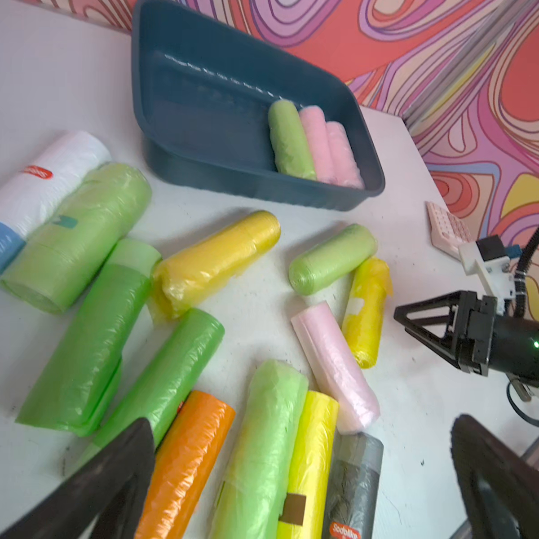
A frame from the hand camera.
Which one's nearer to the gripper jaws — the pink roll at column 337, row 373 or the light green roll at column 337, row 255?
The answer is the pink roll.

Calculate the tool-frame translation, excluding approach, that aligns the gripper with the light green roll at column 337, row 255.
It's 5.1 cm to the right and 8.1 cm down.

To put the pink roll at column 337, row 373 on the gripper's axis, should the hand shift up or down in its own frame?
In the gripper frame, the vertical direction toward the pink roll at column 337, row 373 is down.

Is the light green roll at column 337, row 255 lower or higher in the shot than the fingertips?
In the shot, the light green roll at column 337, row 255 appears higher than the fingertips.

